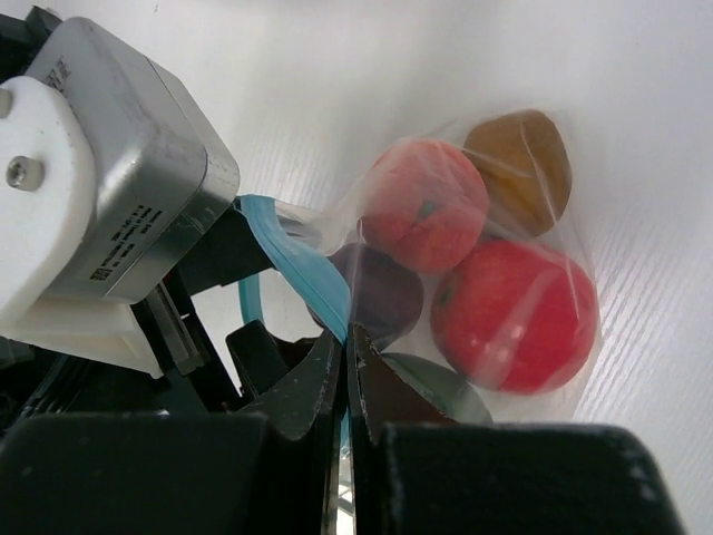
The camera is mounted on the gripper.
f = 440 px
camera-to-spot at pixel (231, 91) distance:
0.317 meters
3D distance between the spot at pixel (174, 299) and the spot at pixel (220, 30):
0.247 meters
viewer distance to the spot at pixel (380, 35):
0.279 meters
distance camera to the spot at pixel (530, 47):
0.252 meters
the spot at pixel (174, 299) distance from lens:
0.156 meters
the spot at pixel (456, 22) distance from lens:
0.264 meters
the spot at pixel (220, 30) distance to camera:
0.316 meters
